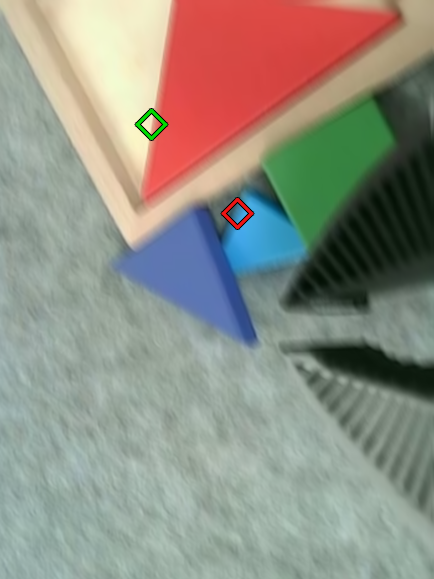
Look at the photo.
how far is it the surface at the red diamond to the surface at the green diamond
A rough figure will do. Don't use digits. five centimetres
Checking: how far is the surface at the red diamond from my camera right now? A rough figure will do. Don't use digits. eighteen centimetres
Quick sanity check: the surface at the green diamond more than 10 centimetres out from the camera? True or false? true
